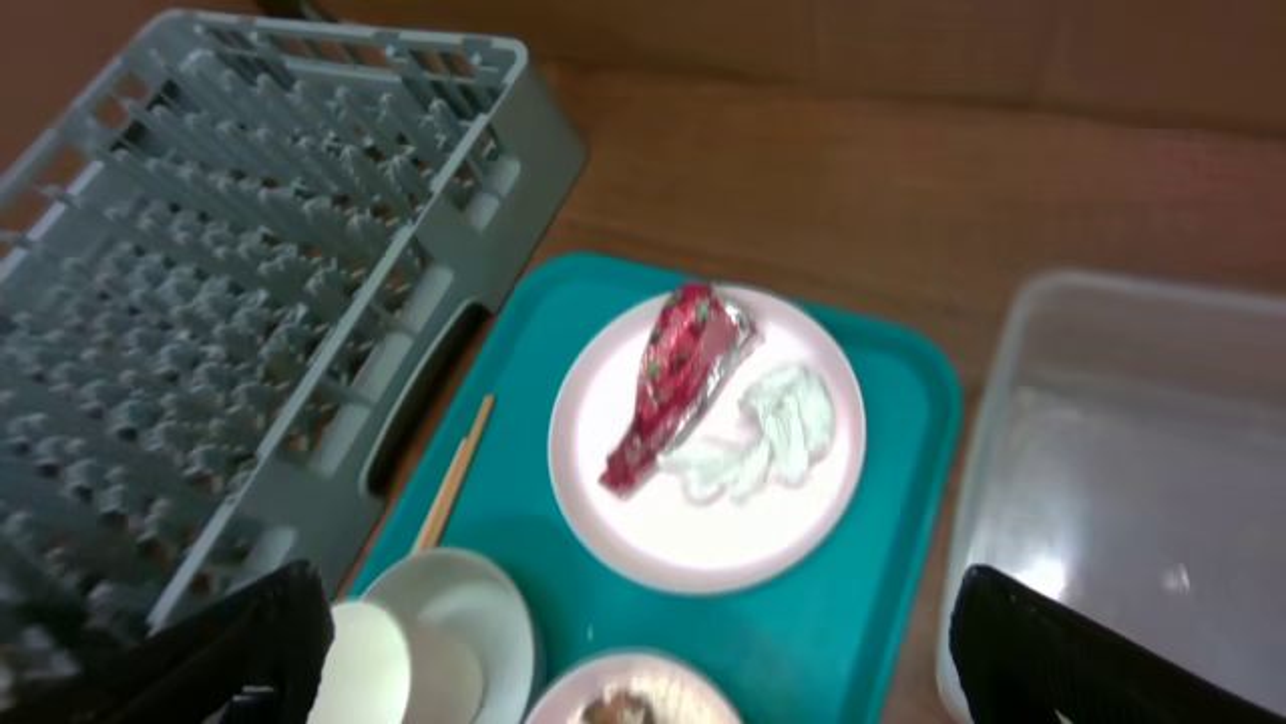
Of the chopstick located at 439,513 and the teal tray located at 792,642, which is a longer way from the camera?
The chopstick.
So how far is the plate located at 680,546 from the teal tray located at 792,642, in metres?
Around 0.08 metres.
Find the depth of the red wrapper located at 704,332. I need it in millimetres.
Around 390 millimetres.
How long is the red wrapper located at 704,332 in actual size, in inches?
Around 5 inches.
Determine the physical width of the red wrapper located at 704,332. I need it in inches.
Around 2 inches.
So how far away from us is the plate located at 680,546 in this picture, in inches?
Around 14 inches.
